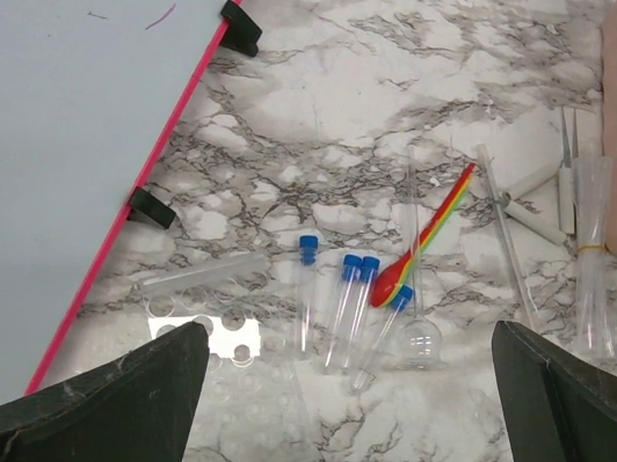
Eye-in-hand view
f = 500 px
Input: You're trying to reach the whiteboard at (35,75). Move left or right?
(1) right
(2) left
Output: 2
Input: How far ahead along the tool axis is the whiteboard from the TCP?
(1) 55 cm
(2) 30 cm
(3) 17 cm
Output: 3
